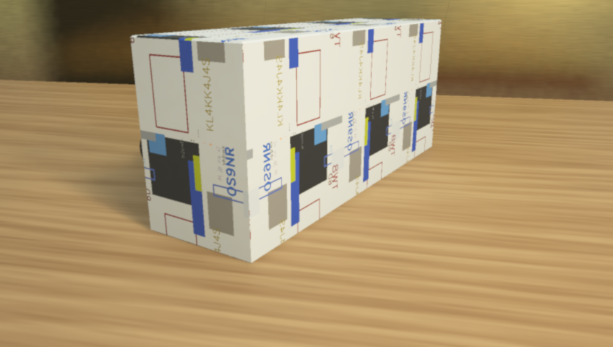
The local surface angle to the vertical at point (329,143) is 0 degrees.
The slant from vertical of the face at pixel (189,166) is 0 degrees.
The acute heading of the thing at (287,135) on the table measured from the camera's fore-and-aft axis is 33 degrees.
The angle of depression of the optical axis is 19 degrees.
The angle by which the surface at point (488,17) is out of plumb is 0 degrees.
